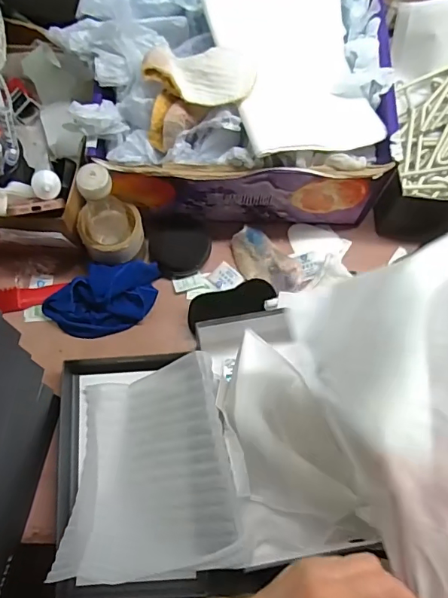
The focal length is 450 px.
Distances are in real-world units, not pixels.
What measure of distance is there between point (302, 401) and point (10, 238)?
455 mm

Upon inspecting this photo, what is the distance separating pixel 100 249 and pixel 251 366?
0.865 feet

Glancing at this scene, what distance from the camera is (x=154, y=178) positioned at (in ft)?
2.052

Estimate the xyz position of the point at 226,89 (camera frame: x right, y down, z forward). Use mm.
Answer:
(1, -252, 581)

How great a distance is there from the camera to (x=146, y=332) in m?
0.662

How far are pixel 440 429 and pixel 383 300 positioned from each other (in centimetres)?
12.1

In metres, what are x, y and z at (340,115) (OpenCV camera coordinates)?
(0.150, -0.236, 0.630)

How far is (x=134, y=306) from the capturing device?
25.40 inches

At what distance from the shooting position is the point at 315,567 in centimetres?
31.0

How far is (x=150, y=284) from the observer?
686 mm

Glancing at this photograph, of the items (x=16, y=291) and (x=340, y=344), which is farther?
(x=16, y=291)

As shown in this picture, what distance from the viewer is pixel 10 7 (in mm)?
728

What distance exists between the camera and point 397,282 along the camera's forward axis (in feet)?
1.328

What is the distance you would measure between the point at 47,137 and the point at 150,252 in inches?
9.38

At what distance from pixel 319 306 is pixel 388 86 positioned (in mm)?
352

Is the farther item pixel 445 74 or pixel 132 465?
pixel 445 74

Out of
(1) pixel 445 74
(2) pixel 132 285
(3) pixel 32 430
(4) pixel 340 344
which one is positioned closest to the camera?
(4) pixel 340 344

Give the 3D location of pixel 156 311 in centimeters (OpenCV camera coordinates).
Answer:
(-10.1, 2.0, 67.5)

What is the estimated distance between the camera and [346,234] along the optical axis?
0.758m

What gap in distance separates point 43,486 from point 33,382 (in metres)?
0.174

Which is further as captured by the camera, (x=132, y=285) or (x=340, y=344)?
(x=132, y=285)

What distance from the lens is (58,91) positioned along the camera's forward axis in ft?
2.417

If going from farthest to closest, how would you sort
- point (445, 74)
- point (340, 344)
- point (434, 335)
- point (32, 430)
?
point (445, 74), point (32, 430), point (340, 344), point (434, 335)
